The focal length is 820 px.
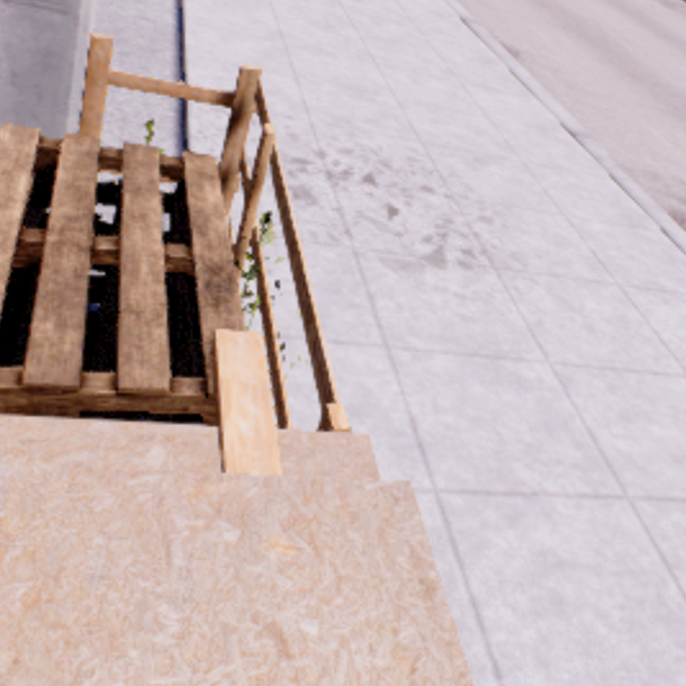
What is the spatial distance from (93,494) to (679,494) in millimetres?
4199

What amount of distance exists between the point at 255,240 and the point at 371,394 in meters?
1.19

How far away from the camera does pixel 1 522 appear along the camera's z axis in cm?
176

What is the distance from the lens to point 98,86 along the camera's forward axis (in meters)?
5.56

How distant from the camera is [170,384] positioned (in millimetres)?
3018

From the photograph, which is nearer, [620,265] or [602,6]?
[620,265]

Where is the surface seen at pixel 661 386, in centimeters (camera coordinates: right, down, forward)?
(237, 30, 603)

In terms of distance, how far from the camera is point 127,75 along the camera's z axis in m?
5.61

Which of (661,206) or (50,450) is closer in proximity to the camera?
(50,450)

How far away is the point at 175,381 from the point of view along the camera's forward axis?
9.96 feet

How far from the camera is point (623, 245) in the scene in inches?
313

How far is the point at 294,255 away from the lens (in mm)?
4058

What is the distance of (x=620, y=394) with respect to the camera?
5.81 metres

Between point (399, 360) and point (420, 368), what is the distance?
0.47 feet

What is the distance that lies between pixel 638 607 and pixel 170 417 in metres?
2.59

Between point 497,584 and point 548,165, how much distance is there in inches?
245

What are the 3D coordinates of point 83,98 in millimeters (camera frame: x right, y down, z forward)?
(-1768, -1700, 5605)

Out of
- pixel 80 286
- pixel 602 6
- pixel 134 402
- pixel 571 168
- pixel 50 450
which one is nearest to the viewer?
pixel 50 450

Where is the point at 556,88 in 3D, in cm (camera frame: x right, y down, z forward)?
(359, -430, 1318)

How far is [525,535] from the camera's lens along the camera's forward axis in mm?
4490

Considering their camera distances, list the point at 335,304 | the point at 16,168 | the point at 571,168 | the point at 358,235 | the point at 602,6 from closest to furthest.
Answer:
the point at 16,168 → the point at 335,304 → the point at 358,235 → the point at 571,168 → the point at 602,6

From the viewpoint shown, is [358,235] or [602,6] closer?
[358,235]

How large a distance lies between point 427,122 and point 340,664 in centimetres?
835
